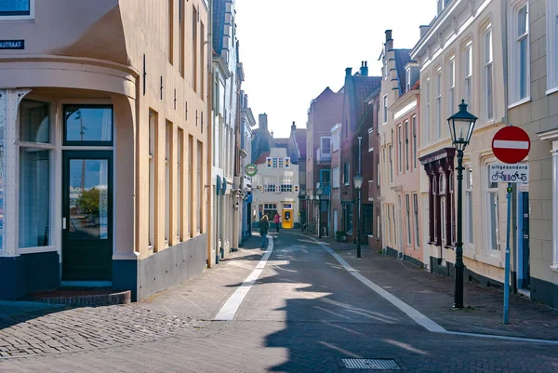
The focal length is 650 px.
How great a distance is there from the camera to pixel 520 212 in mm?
14570

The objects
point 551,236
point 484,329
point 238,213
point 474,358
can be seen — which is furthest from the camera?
point 238,213

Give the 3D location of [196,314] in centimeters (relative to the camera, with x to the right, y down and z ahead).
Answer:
(-142, 221, 1123)

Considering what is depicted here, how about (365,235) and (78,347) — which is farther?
(365,235)

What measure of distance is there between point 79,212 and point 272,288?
5666mm

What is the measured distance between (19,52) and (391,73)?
24.4 metres

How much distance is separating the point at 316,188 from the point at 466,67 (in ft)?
134

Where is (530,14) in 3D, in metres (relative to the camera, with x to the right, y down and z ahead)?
(5.22, -3.57, 13.52)

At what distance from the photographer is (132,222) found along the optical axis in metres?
11.6

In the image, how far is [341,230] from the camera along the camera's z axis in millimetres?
48781

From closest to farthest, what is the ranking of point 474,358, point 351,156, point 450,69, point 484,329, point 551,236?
point 474,358 → point 484,329 → point 551,236 → point 450,69 → point 351,156

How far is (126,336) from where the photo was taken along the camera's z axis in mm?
8961

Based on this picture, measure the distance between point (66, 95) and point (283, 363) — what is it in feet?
21.5

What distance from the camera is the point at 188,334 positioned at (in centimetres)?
945

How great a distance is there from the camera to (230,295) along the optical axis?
1439 cm

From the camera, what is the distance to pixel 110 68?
10992 millimetres

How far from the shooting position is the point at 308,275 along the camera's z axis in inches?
798

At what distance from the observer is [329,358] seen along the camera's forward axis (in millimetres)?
7809

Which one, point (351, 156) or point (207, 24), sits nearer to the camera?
point (207, 24)

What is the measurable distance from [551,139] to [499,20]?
13.8 feet

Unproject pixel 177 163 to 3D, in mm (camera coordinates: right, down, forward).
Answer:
(-2596, -593, 16625)

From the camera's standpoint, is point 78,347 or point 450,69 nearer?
point 78,347

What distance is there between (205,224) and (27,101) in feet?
36.9
